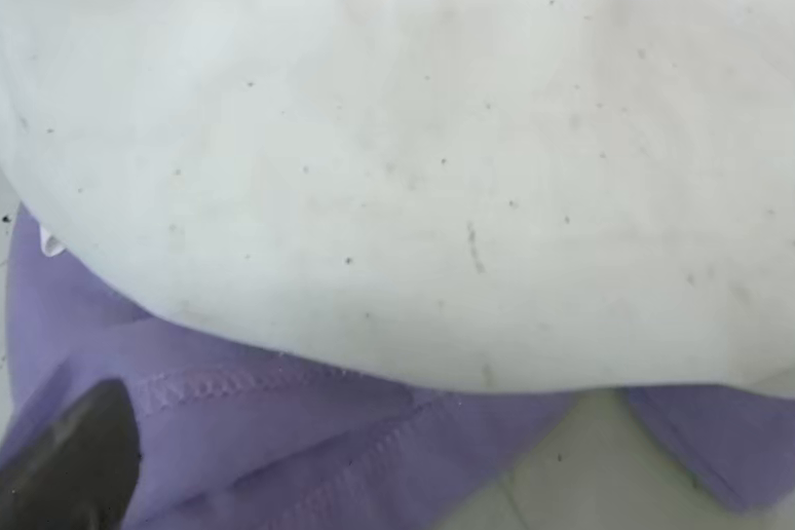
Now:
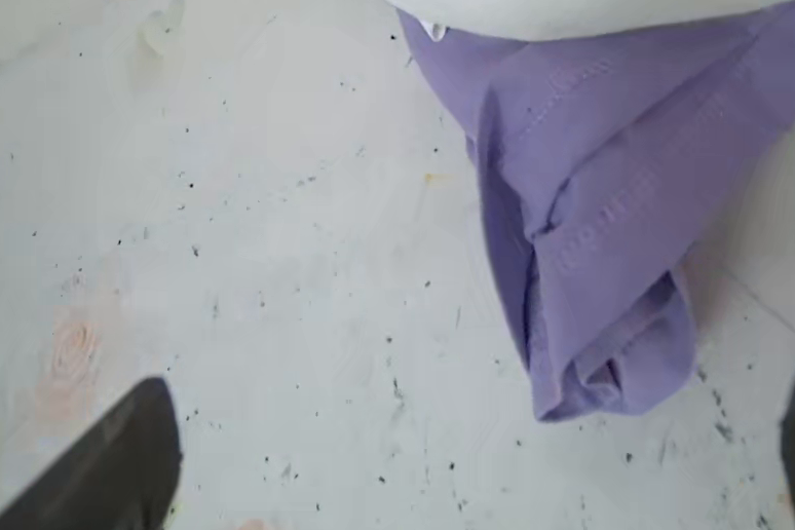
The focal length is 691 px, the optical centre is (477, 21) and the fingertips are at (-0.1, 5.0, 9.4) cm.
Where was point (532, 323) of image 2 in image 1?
out of view
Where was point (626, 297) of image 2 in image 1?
out of view
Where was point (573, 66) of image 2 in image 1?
[191, 373]
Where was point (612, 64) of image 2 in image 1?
[240, 388]
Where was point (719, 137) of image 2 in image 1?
out of view
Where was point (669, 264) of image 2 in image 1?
out of view
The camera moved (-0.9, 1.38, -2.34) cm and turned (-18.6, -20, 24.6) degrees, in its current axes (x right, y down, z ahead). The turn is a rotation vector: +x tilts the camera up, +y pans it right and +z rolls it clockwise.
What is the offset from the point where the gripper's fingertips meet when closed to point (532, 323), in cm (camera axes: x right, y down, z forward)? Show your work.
In image 1: out of view, so can't triangulate
Depth ≈ 19.9 cm
Right of the camera ≈ 1.6 cm
Down from the camera ≈ 8.1 cm
Offset = (right, down, depth) - fingertips = (1.6, 8.1, 19.9) - (-0.1, 5.0, 9.4) = (1.7, 3.1, 10.5) cm
Between the fingers? no
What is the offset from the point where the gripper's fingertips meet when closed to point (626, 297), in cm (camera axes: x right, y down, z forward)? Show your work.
In image 1: out of view, so can't triangulate
Depth ≈ 16.4 cm
Right of the camera ≈ 3.5 cm
Down from the camera ≈ 6.1 cm
Offset = (right, down, depth) - fingertips = (3.5, 6.1, 16.4) - (-0.1, 5.0, 9.4) = (3.6, 1.1, 7.0) cm
Between the fingers? no
